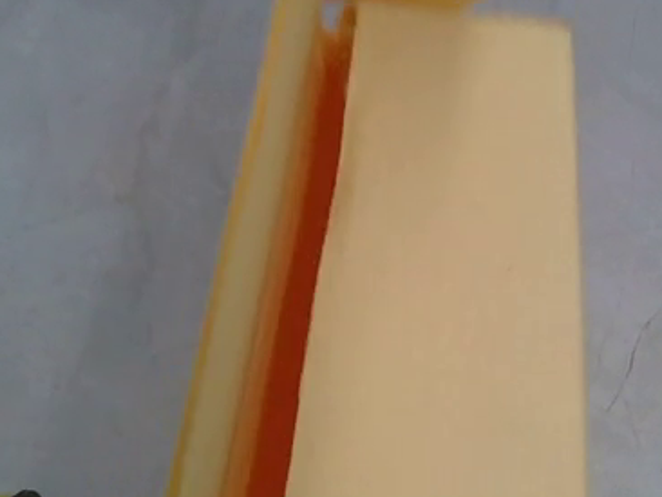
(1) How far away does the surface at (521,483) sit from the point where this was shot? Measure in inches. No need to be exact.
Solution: Around 4in.
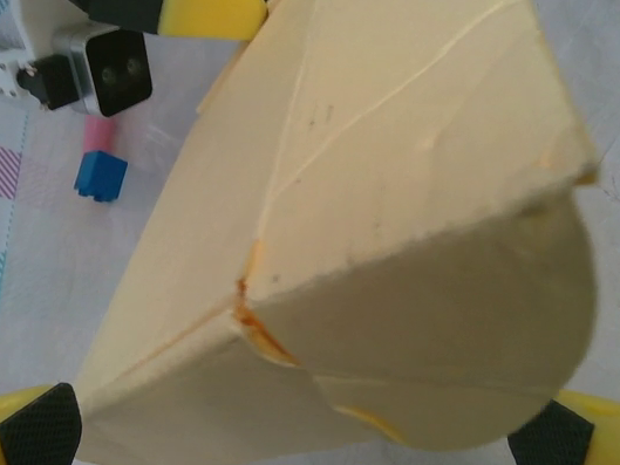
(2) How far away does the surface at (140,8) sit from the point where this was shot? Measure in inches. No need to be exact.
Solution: Around 7in.
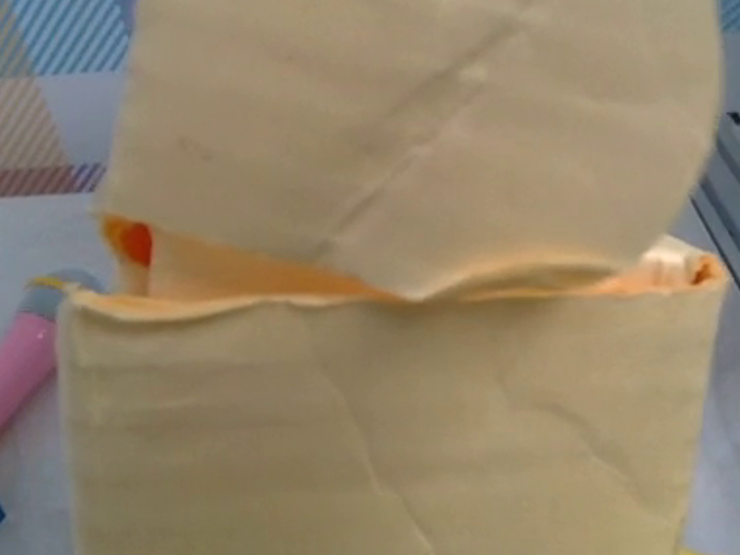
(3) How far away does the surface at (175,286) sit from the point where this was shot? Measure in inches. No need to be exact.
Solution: Around 2in.
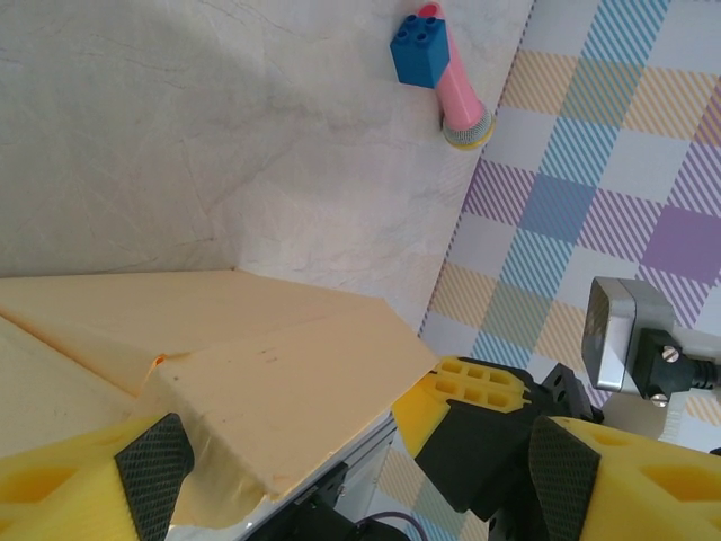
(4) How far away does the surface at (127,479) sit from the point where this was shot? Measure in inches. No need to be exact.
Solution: Around 3in.
